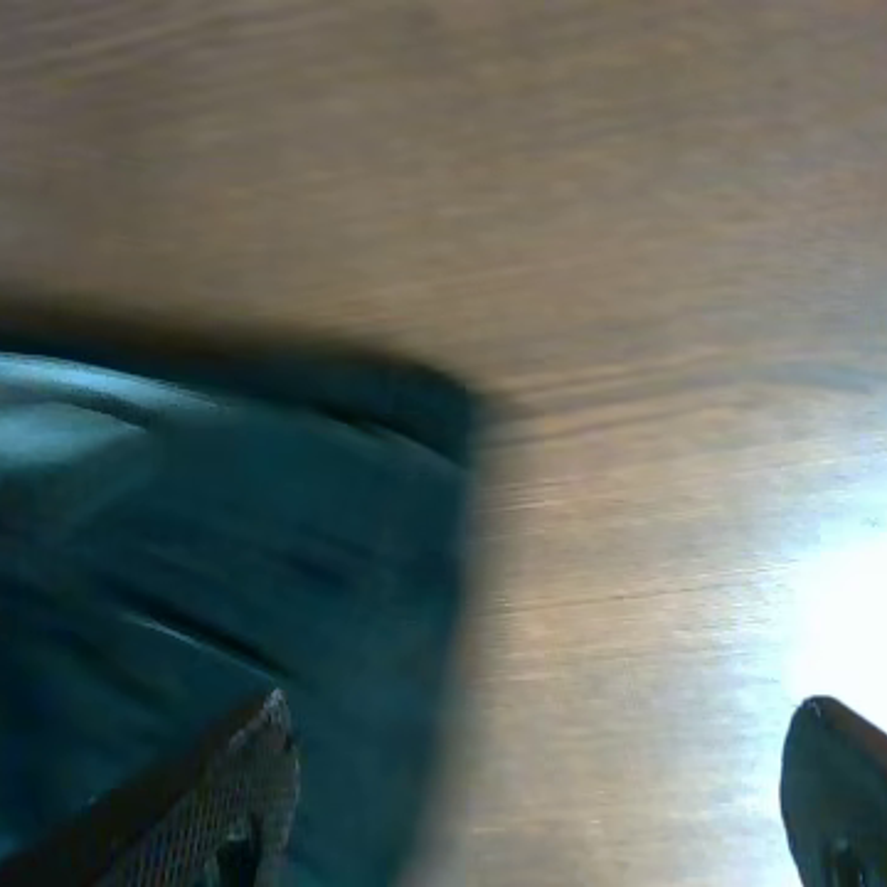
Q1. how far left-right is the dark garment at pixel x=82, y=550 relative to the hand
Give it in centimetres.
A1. 19.2 cm left

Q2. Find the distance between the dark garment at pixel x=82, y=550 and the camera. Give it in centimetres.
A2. 33.4 cm

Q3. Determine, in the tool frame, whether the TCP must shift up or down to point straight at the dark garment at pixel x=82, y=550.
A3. down

